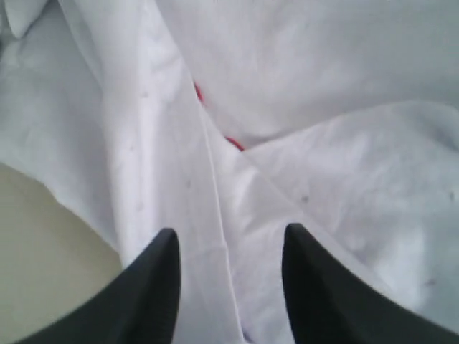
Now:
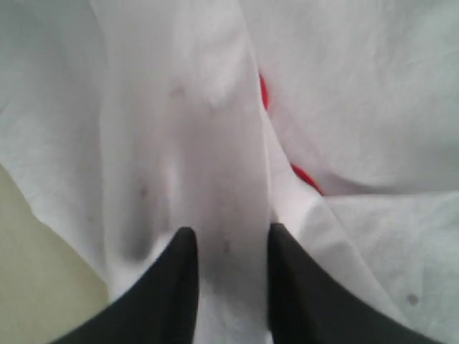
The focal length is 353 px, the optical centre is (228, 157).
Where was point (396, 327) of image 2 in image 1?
on the gripper
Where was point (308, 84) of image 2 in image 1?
[223, 85]
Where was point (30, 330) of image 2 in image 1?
[51, 313]
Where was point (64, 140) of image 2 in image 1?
[72, 150]
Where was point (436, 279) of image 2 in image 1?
[315, 182]
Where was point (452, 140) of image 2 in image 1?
[306, 99]
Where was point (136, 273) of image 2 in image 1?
[132, 222]
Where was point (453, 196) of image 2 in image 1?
[313, 130]
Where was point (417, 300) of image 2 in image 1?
[307, 199]
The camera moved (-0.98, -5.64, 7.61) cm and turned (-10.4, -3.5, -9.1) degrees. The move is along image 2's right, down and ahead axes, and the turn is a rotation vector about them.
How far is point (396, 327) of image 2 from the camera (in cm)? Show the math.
Match in image 1: it moves with the camera, so can't triangulate
Depth by eye ≈ 6.4 cm
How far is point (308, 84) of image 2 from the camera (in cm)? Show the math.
Match in image 1: (223, 85)
Lens distortion: small
Corrected for the turn = (223, 85) rotated by (10.4, 3.5, 9.1) degrees = (262, 17)
Shift in y = 17 − 84 = -67 px
Pixels from centre = 17 − 157 = -140 px
Depth = (focal length × move down − pixels from centre × move ahead) ÷ shift = (353 × (-5.64) − (-140) × 7.61) ÷ (-67) = (-1990.92 − (-1065.4)) ÷ (-67) = -925.52 ÷ (-67) = 13.8 cm
